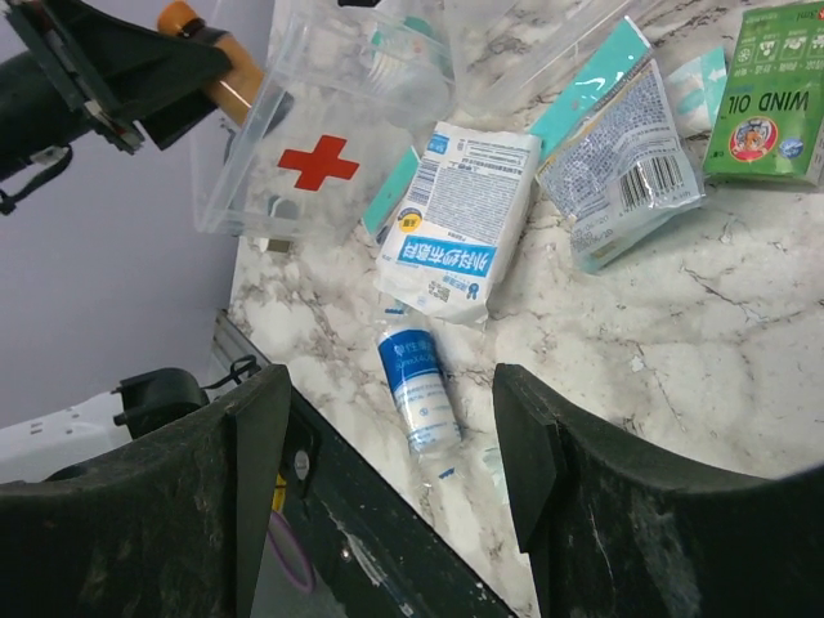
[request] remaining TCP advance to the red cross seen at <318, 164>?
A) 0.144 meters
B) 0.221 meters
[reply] B)
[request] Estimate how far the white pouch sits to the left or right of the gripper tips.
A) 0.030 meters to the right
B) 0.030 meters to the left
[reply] A)
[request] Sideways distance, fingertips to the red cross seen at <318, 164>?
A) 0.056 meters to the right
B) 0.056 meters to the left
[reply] B)
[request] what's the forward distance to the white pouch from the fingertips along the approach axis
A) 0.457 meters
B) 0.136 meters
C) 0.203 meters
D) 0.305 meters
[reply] B)
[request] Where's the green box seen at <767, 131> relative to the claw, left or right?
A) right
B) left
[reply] A)
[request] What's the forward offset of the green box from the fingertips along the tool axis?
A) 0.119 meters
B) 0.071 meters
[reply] B)
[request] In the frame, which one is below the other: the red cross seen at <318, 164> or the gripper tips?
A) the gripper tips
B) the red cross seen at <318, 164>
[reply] A)
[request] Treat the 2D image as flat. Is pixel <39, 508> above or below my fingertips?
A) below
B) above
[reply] A)
